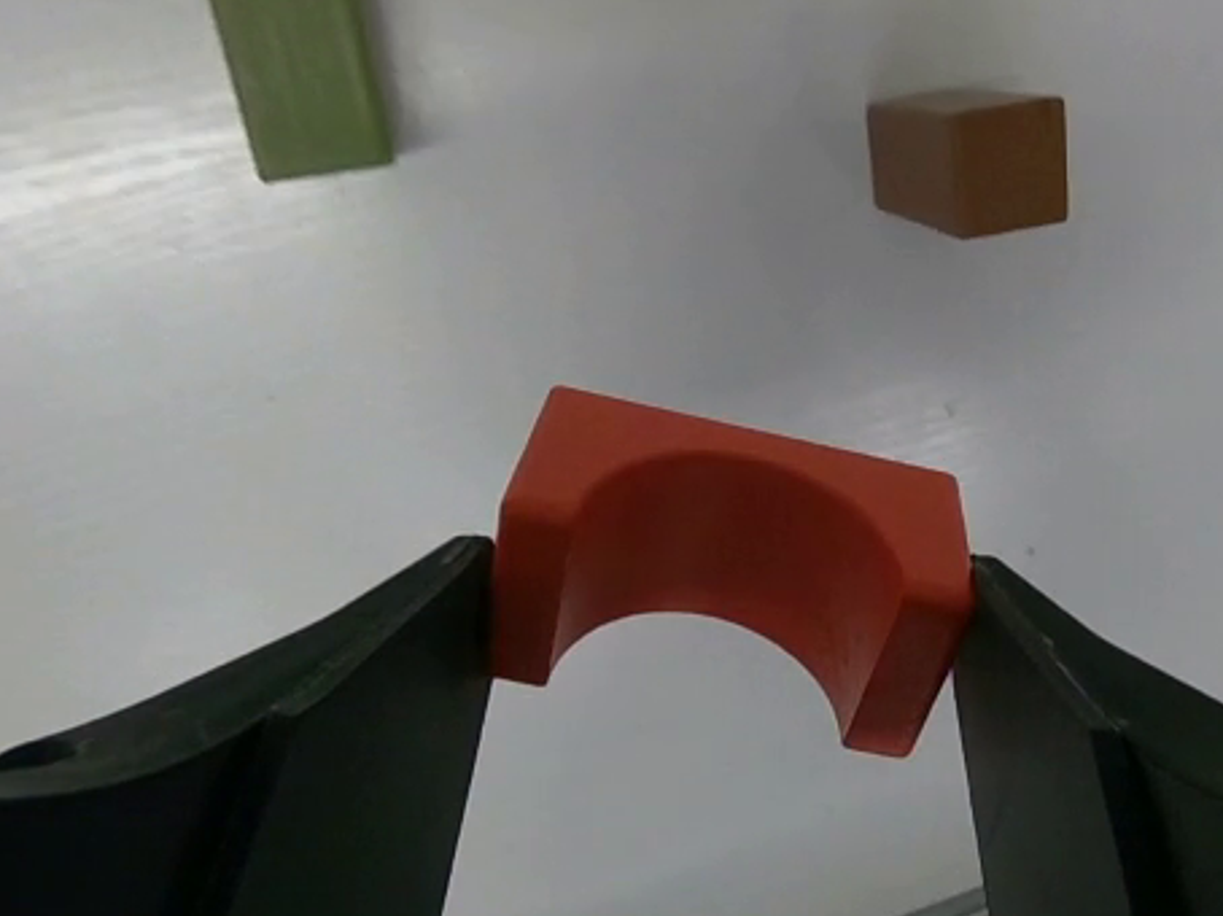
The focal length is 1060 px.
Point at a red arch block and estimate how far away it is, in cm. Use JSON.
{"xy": [725, 561], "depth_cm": 15.4}
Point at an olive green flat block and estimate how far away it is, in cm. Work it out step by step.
Location: (286, 28)
Edge pixels: (222, 43), (363, 10)
Size in the image = √((363 - 222)² + (43 - 10)²) = 145 px
Actual size ≈ 3.1 cm
Depth = focal length · actual size / size in the image = 1060 · 3.1 / 145 = 22.7 cm
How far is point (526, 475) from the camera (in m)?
0.130
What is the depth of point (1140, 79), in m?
0.312
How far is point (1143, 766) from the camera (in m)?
0.074
